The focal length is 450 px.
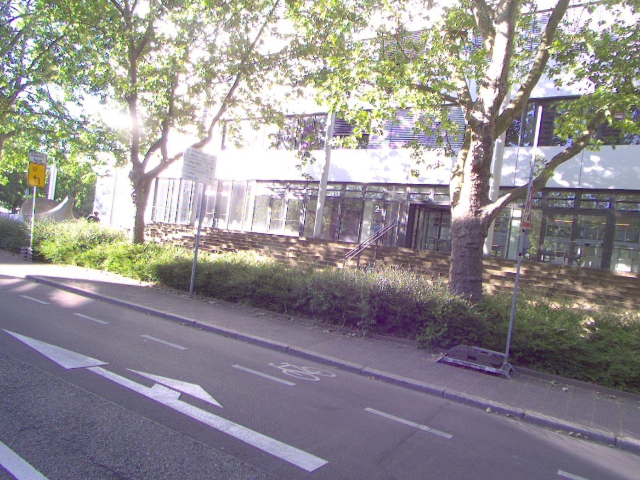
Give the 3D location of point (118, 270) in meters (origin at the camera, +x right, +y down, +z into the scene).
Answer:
(-5.88, 0.88, 13.29)

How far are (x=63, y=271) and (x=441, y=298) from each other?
11.3 metres

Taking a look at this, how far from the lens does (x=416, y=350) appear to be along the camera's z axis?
802cm

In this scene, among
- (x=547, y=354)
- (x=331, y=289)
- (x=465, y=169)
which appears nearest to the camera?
(x=547, y=354)

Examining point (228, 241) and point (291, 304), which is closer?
point (291, 304)

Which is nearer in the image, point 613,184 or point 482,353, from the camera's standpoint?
point 482,353

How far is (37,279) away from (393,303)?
9256 mm

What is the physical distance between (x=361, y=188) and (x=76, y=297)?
21311 mm

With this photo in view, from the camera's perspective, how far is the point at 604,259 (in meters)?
17.9

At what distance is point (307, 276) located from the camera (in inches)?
435

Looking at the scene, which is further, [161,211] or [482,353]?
[161,211]

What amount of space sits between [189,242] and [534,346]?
1805 cm

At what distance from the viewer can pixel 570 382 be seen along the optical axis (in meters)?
6.88

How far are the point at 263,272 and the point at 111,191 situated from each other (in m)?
29.0

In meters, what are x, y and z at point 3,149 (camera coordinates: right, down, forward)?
(-14.20, -3.89, 20.73)

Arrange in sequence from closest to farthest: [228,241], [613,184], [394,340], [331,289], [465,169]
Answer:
[394,340]
[465,169]
[331,289]
[613,184]
[228,241]

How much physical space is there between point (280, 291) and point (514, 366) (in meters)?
5.19

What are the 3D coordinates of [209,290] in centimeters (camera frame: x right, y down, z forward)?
(-275, 122, 1133)

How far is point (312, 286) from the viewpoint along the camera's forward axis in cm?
972

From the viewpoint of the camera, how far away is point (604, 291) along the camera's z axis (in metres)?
13.1

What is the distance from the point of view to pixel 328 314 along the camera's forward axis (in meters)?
9.42

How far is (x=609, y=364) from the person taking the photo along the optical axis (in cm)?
717

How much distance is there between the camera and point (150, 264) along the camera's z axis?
12.6 m
